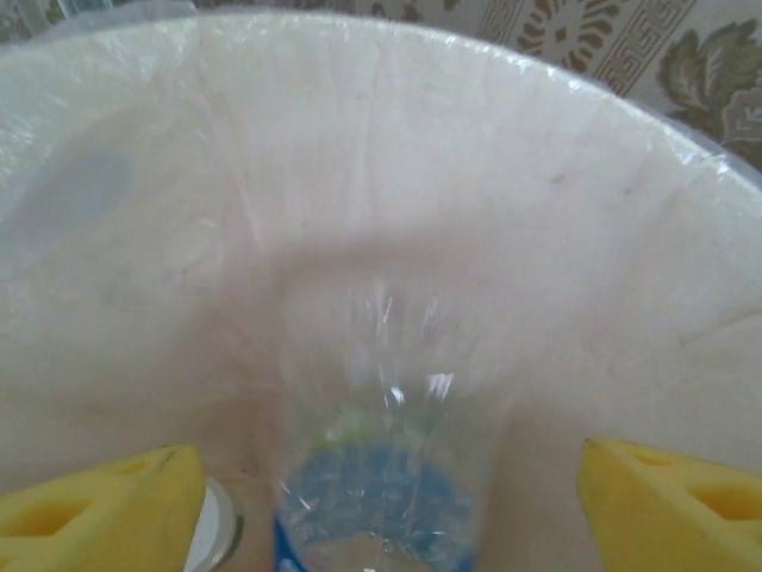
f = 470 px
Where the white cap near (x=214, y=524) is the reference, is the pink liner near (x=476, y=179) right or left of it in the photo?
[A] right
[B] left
A
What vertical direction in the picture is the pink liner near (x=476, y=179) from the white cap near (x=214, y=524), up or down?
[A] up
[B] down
A
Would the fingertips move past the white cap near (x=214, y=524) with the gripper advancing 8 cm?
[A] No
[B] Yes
B
